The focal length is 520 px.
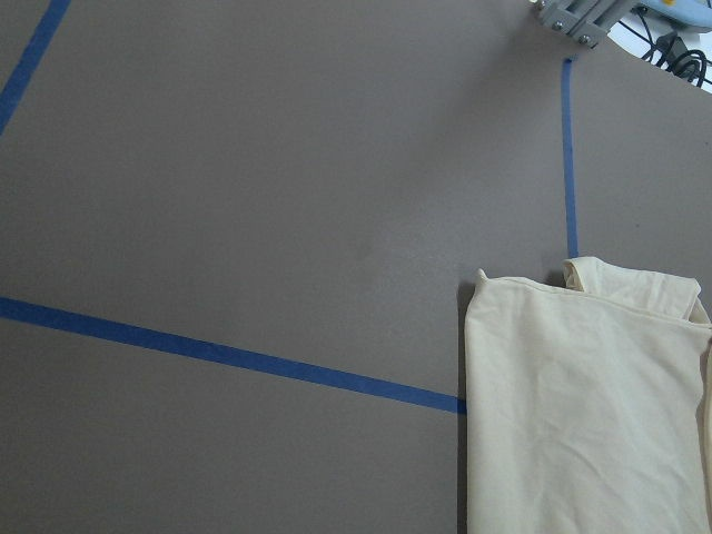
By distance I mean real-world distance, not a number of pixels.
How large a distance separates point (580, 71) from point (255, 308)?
39.7 cm

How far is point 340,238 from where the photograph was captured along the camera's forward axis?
0.340 meters

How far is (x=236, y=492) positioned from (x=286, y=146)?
8.47 inches

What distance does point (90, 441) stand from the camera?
252 mm

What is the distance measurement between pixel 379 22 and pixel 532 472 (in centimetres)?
35.4

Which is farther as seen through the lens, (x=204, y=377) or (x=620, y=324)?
(x=620, y=324)

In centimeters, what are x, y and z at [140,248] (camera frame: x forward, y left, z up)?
(29.1, 12.2, 1.2)

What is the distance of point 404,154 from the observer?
0.384 m

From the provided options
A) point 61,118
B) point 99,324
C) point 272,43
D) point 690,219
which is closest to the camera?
point 99,324

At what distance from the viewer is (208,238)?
1.010 ft

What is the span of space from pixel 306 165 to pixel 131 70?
0.406ft

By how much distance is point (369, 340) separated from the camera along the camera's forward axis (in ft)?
1.061

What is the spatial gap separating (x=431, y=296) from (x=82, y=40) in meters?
0.275

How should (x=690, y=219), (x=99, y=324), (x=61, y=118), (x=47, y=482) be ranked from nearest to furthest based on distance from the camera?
(x=47, y=482) → (x=99, y=324) → (x=61, y=118) → (x=690, y=219)

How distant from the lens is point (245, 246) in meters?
0.314

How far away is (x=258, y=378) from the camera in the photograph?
29.1 cm

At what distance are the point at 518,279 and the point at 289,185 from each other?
0.177m

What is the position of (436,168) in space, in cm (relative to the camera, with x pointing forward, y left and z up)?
(39.0, -6.0, 7.7)

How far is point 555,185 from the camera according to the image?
0.432 m

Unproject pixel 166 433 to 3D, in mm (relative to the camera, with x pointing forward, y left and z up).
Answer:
(265, 97, -84)

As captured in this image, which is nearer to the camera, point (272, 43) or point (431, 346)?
point (431, 346)

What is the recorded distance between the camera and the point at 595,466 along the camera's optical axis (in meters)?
0.339

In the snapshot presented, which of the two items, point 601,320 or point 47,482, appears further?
point 601,320
